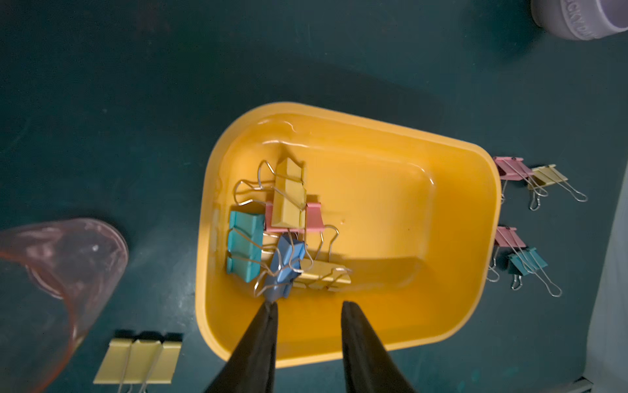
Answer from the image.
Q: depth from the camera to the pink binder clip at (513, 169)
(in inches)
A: 10.7 in from the camera.
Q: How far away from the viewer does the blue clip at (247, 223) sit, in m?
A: Roughly 0.178 m.
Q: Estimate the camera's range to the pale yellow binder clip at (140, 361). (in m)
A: 0.174 m or so.
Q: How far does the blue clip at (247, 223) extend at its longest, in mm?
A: My estimate is 50 mm.
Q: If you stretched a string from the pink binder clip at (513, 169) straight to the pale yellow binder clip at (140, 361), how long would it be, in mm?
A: Around 426 mm, point to point.
